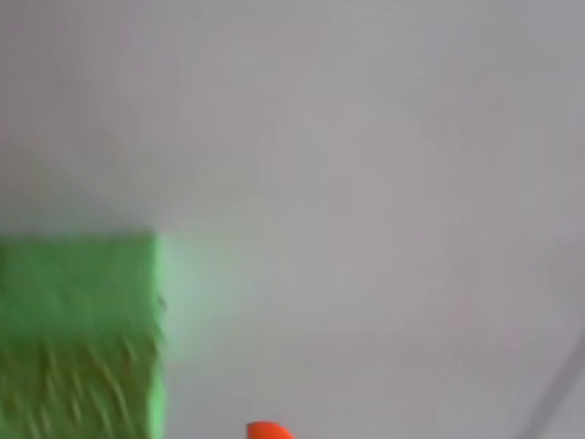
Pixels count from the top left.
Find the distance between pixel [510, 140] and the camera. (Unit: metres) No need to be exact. 0.11 m
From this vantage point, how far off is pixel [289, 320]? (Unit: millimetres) 119 mm
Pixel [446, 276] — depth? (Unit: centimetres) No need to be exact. 12 cm
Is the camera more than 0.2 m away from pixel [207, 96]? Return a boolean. false
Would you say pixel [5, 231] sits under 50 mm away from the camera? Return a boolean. false
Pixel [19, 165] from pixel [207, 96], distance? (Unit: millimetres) 34 mm
